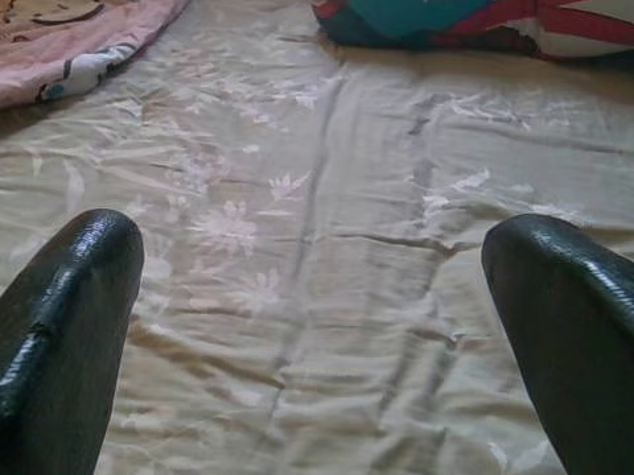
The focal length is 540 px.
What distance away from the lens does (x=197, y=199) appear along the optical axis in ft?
2.069

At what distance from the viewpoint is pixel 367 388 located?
463 millimetres

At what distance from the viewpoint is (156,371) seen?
0.456 metres

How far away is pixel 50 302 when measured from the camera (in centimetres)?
6.6

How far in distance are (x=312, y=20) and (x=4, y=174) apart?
0.676m

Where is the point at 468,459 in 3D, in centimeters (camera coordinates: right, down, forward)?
(11.6, 17.2, 42.7)

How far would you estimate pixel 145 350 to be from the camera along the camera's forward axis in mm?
470

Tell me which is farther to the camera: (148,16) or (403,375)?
(148,16)

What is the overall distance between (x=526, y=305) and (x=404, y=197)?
580mm

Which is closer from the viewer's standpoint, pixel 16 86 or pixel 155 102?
pixel 16 86

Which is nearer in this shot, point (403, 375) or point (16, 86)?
point (403, 375)

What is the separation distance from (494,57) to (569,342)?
0.984 m

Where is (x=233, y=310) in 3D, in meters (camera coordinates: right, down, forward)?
(-0.083, 0.071, 0.514)

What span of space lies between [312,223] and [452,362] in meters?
0.219

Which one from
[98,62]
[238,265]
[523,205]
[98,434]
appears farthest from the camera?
[98,62]

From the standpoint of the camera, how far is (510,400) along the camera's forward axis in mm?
468

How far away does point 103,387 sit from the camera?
83 mm

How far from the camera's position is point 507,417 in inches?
17.95

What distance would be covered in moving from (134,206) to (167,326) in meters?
0.188

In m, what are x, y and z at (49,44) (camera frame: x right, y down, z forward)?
(-0.445, -0.321, 0.825)

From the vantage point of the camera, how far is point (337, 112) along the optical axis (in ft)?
2.615

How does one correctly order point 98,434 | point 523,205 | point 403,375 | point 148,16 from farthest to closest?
1. point 148,16
2. point 523,205
3. point 403,375
4. point 98,434

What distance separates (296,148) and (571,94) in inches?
18.97
